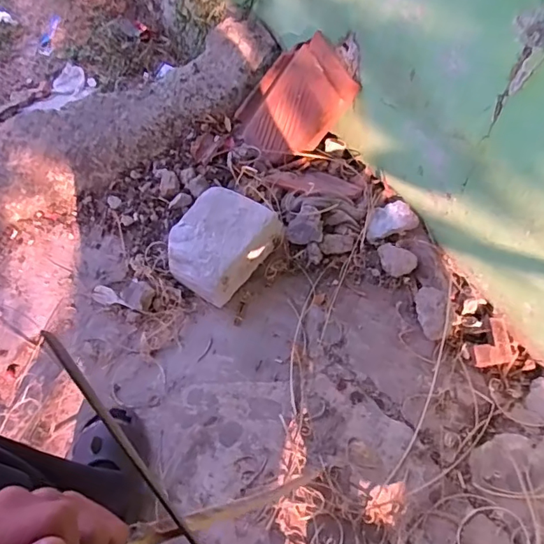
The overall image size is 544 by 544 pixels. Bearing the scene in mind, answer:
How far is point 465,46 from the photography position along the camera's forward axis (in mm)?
814

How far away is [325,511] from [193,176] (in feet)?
2.719

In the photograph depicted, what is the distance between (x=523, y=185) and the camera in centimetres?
81.9

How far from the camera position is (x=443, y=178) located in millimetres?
1011

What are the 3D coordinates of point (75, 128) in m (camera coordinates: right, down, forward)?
(-0.517, -0.378, 1.305)

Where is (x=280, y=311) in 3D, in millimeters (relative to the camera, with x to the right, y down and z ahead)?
(19, 87, 1085)

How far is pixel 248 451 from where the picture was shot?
90.5cm

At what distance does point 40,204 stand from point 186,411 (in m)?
0.670

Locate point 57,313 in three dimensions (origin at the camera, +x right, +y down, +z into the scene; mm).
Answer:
(-472, 92, 1095)

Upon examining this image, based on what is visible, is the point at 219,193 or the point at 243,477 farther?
the point at 219,193

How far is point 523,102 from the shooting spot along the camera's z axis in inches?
29.61

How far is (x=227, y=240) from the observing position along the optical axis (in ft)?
3.494

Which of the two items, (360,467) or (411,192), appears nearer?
(360,467)

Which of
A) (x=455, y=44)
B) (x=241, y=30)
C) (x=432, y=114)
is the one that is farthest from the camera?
(x=241, y=30)

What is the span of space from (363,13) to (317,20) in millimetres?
206

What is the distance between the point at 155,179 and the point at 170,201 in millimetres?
89

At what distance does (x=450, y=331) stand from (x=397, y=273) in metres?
0.170

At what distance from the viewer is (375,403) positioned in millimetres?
951

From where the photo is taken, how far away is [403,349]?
3.345 ft

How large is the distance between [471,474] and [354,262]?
1.594ft

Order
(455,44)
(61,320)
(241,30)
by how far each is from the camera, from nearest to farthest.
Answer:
(455,44) < (61,320) < (241,30)

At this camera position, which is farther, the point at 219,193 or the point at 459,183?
the point at 219,193

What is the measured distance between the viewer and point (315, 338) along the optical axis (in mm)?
1033
